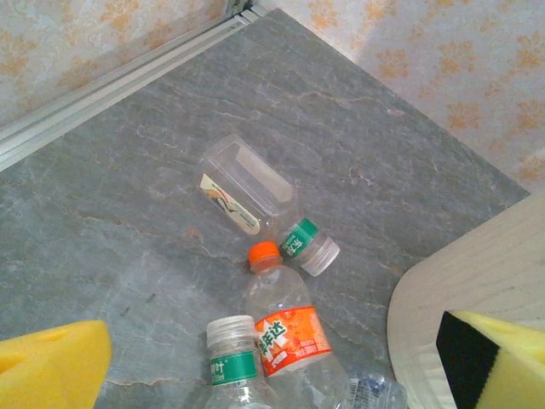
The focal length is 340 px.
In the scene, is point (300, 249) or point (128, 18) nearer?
point (300, 249)

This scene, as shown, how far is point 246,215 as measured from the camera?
32.2cm

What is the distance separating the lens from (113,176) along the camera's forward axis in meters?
0.340

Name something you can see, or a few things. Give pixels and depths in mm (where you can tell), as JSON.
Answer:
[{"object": "square clear bottle", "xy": [256, 192]}, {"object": "white-capped bottle", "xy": [232, 362], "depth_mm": 251}, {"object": "orange-capped bottle", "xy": [285, 327], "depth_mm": 269}]

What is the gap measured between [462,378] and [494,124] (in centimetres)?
56.5

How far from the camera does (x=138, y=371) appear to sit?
0.267 metres

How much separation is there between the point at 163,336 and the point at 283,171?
8.96 inches

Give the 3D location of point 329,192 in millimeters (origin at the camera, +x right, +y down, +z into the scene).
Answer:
(77, -17, 421)

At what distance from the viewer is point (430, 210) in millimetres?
463

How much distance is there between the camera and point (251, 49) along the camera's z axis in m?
0.508

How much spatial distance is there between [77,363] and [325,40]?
616 millimetres

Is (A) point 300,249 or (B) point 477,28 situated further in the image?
(B) point 477,28

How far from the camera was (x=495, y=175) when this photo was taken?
1.805ft

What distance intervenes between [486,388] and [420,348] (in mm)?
261

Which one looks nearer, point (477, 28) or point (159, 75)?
point (159, 75)

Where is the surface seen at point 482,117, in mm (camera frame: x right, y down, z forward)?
(339, -140, 526)

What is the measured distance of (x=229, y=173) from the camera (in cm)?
32.2

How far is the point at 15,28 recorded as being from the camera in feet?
1.057
